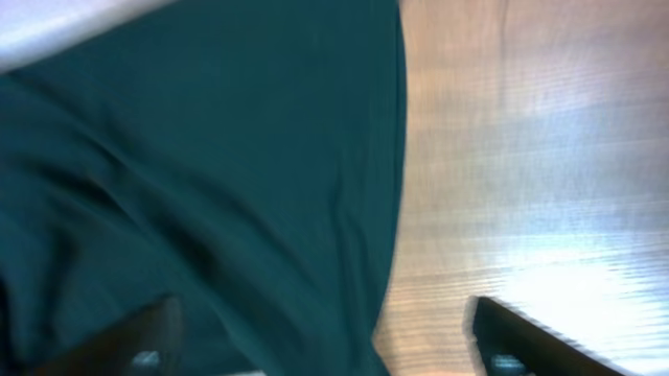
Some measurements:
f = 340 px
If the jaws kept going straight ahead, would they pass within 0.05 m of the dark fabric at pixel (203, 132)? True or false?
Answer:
False
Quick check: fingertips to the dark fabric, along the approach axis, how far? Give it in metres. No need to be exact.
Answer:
Around 0.21 m
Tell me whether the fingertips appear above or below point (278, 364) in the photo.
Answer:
Above
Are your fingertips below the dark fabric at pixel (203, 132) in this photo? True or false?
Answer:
True
